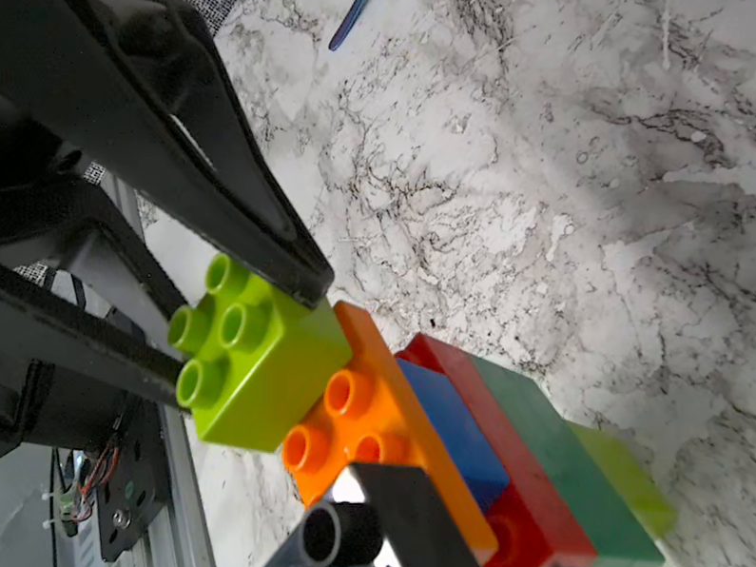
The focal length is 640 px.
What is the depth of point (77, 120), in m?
0.116
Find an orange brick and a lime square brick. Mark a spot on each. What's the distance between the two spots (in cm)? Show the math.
Orange brick: at (368, 422), depth ~ 13.5 cm
Lime square brick: at (266, 347), depth ~ 13.2 cm
Offset in the image plane ~ 2.6 cm
Depth offset = 13.5 - 13.2 = 0.3 cm
Straight-line distance = sqrt(offset in the image plane**2 + depth offset**2) = sqrt(2.6**2 + 0.3**2) = 2.6 cm
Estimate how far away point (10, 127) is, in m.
0.139
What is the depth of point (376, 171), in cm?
36.7
